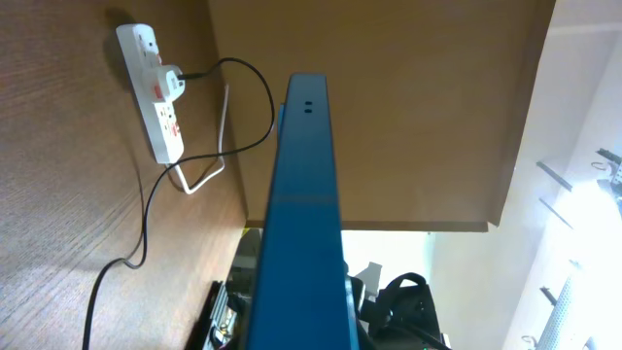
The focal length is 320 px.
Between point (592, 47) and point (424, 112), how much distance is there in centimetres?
198.5

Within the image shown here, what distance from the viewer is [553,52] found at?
2.025 metres

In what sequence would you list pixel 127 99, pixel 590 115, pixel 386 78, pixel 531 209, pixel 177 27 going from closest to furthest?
pixel 127 99 → pixel 177 27 → pixel 386 78 → pixel 590 115 → pixel 531 209

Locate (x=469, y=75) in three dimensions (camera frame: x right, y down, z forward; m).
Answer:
(0.395, -0.251, 0.784)

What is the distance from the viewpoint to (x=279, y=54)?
803 millimetres

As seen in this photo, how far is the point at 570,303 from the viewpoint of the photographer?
7.904 feet

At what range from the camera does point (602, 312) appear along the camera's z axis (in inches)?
82.81

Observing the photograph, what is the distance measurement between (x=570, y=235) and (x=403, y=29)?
253.0 cm

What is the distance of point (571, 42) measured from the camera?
198.5 centimetres

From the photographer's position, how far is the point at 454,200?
0.957 metres

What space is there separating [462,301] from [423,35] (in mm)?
3114

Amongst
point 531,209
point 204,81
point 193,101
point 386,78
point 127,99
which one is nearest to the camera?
point 127,99

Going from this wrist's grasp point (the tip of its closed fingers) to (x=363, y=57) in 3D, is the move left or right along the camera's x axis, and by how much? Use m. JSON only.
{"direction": "right", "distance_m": 0.131}

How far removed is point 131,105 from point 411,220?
834 millimetres

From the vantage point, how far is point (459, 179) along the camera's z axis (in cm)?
92.2

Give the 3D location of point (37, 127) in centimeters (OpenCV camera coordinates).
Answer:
(-26.6, -4.6, 30.2)

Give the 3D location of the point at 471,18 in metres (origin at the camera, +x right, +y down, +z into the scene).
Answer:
(0.373, -0.365, 0.728)

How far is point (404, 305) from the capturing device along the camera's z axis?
0.971 feet

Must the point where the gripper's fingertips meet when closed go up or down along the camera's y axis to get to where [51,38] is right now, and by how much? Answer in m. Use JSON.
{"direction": "up", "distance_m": 0.176}

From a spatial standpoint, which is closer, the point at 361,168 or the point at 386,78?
the point at 386,78

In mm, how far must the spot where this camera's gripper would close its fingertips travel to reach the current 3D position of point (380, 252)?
2980

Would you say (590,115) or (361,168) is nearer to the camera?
(361,168)

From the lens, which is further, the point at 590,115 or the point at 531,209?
the point at 531,209

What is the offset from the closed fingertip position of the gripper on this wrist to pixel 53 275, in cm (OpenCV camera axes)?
(-25.7, 6.6, 21.7)

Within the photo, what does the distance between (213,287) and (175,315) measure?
0.174 m

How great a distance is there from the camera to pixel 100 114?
1.268ft

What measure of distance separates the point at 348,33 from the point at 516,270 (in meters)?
3.030
